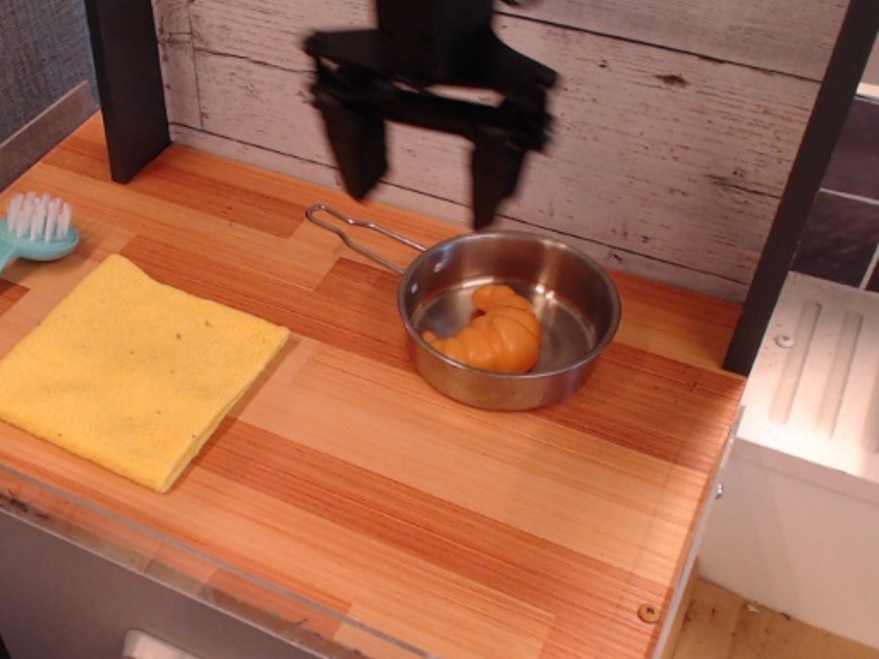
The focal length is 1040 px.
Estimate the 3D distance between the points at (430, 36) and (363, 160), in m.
0.074
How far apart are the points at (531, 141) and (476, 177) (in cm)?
2.5
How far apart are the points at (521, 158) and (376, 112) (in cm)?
6.0
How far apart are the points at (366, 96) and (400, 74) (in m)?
0.029
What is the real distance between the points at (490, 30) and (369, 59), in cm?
4.7
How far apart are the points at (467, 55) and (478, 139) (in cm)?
3.2
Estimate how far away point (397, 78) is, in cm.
38.4
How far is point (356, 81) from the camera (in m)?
0.412
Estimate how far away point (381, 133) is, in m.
0.438
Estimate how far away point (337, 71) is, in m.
0.408
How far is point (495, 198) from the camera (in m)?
0.401
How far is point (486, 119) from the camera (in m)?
0.388
